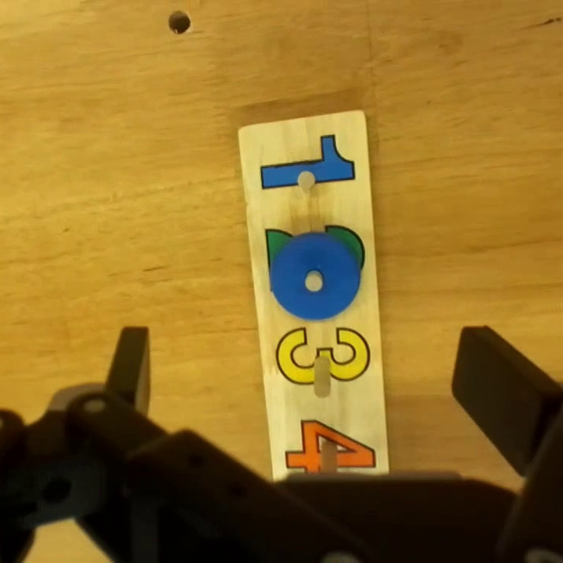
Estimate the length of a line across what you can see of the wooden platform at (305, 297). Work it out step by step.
Actual span ≈ 5.5 cm
Edges: (255, 302), (377, 291)
Apparent span = √((377 − 255)² + (302 − 291)²) = 122 px
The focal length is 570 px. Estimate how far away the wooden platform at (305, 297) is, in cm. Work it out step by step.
Depth = focal length × actual span ÷ apparent span = 570 × 5.5 ÷ 122 = 25.7 cm
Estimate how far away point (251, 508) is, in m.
0.080
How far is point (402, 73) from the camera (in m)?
0.244
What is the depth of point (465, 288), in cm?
25.5
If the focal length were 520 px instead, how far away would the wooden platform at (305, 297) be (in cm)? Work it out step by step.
Depth = focal length × actual span ÷ apparent span = 520 × 5.5 ÷ 122 = 23.4 cm
